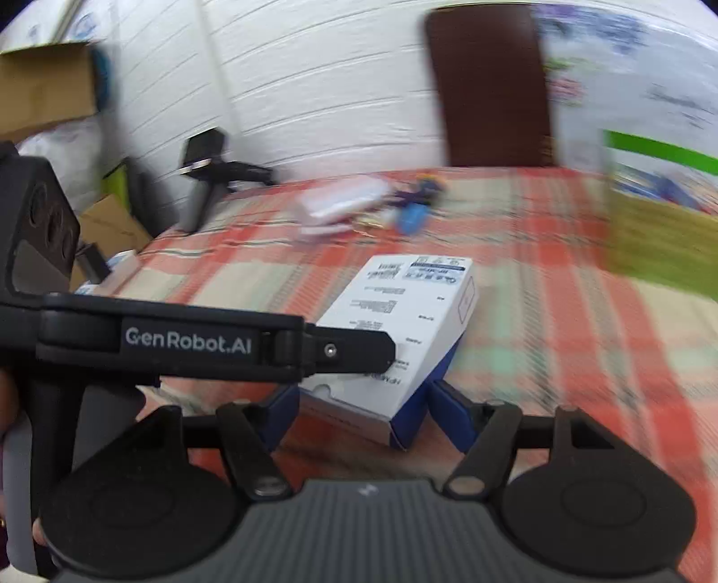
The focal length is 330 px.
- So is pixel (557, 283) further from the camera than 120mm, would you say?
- Yes.
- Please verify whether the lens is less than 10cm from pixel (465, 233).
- No.
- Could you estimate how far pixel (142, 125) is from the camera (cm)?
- 59.3cm.
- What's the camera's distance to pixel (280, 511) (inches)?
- 1.9in.
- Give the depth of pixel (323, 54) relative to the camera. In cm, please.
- 41.6cm.
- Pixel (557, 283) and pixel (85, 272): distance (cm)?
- 56.7cm.
